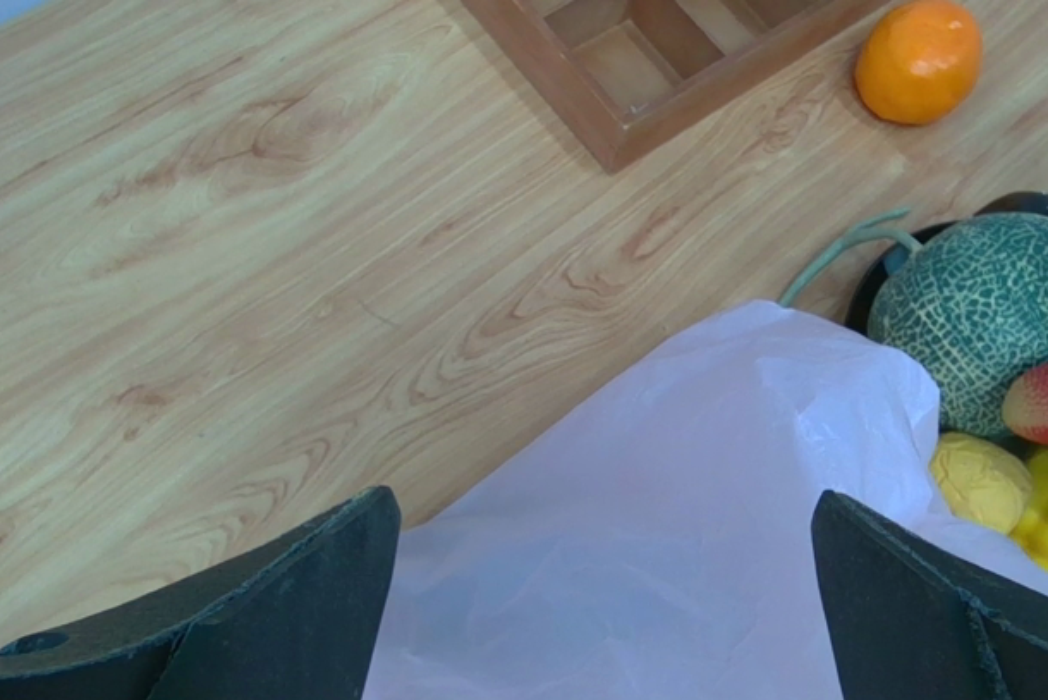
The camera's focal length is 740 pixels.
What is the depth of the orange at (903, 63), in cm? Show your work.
Physical size ≈ 7.9 cm
Edges: (856, 63), (980, 63)
Size in pixels = 980 - 856 = 124 px
Distance from the camera = focal length · physical size / size in pixels = 740 · 7.9 / 124 = 47.1 cm
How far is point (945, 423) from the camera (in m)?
0.369
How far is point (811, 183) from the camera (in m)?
0.494
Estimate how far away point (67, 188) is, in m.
0.410
